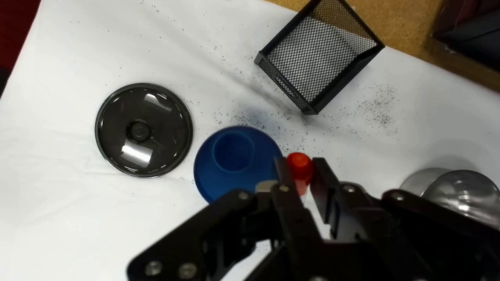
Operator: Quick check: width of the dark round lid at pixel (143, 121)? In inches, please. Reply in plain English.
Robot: A gripper closing on the dark round lid at pixel (143, 121) needs an opening of about 4.7 in.
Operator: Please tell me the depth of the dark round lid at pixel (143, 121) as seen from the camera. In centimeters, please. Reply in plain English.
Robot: Along the camera's viewing axis, the dark round lid at pixel (143, 121) is 36.1 cm out.
